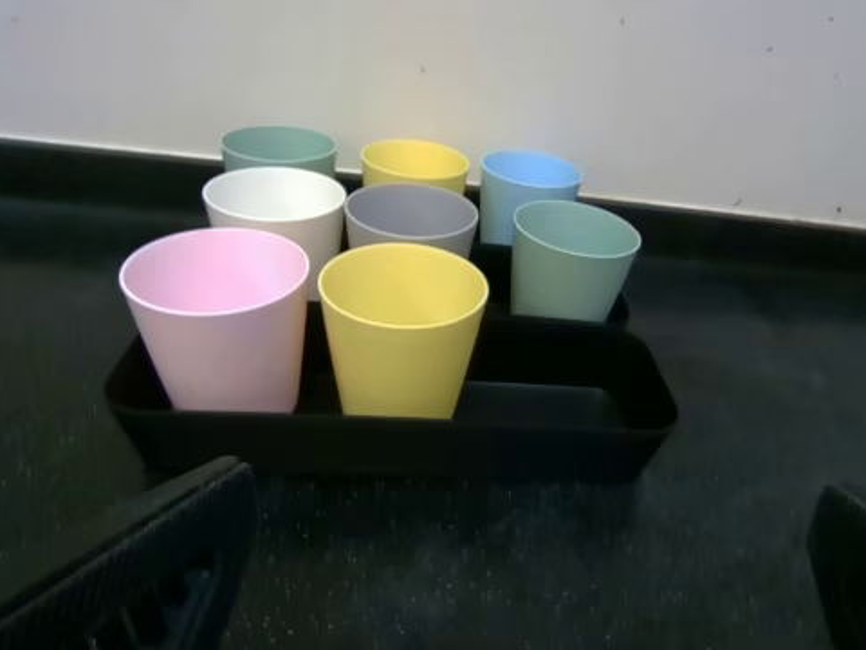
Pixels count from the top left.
### I need the width of the yellow cup near (401, 289). In centimeters, please.
Maybe 6.6 cm.

### Which of the two, the black tray near (607, 407) or the yellow cup near (401, 289), is further from the camera?
It would be the black tray.

